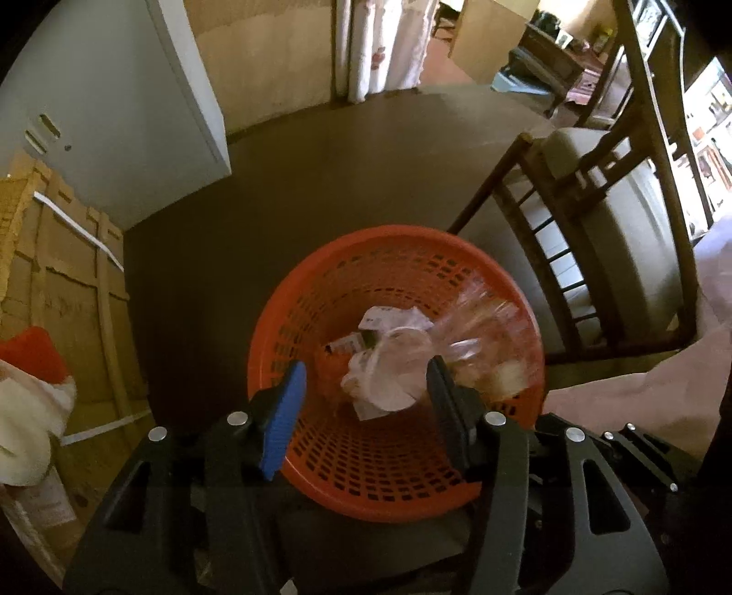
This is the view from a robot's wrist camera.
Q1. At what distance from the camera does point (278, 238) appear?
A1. Its depth is about 30.3 inches.

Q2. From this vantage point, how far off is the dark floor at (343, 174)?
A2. Roughly 34.9 inches.

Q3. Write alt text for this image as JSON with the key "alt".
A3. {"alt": "Gripper fingers above an orange slotted basket holding a few discarded items, in a room with a dark floor"}

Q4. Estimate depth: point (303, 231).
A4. Somewhere near 31.1 inches.

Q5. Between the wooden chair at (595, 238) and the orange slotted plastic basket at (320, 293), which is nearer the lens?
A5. It's the orange slotted plastic basket.

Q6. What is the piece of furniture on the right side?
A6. It is a dark wooden chair with a pale seat.

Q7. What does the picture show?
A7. A gripper is held over an orange plastic basket with some clear and white trash inside, on a dark floor beside a wooden chair.

